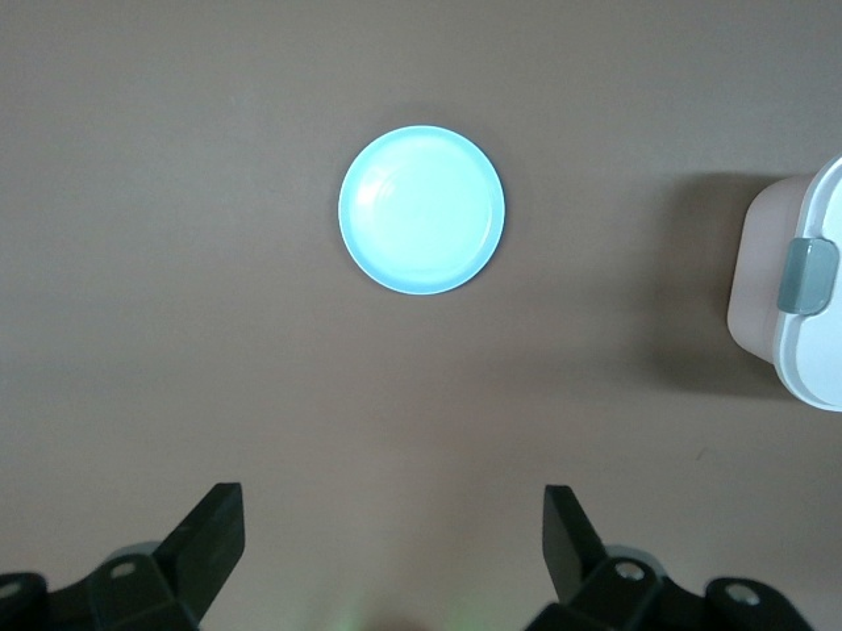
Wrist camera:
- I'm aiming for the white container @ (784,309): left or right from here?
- Right.
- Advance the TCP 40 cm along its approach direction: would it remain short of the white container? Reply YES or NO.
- NO.
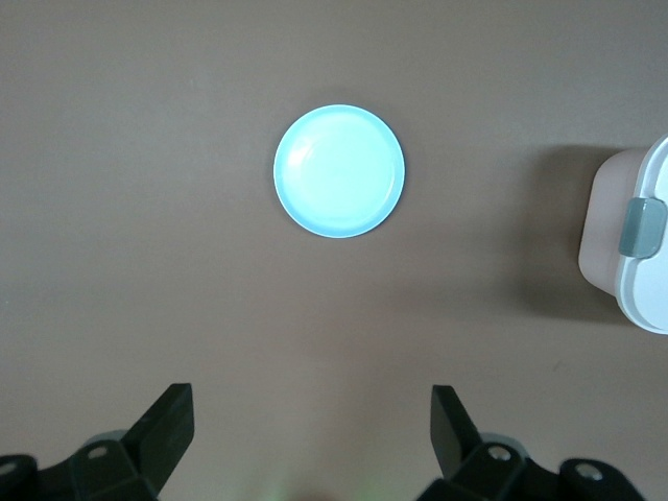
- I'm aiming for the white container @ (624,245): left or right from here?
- Right.
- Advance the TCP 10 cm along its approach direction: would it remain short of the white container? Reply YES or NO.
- YES.
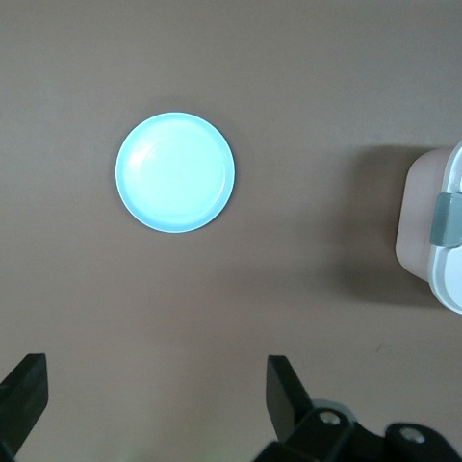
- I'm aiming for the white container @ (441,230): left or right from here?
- Right.
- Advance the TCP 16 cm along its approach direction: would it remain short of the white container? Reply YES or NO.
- YES.
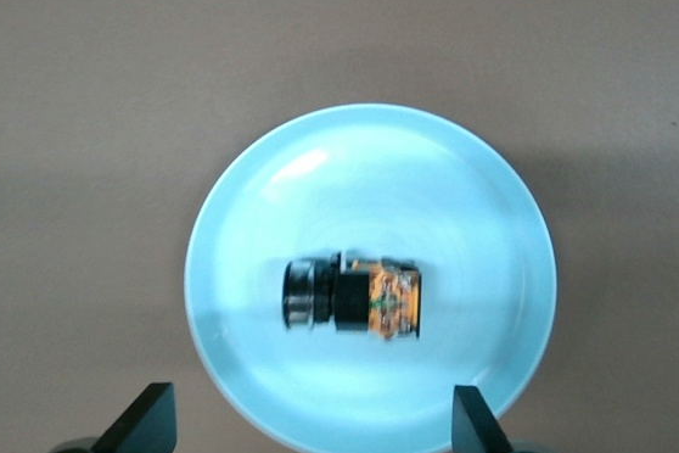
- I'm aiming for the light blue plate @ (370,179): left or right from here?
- Right.
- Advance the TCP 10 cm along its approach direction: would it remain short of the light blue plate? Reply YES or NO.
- NO.
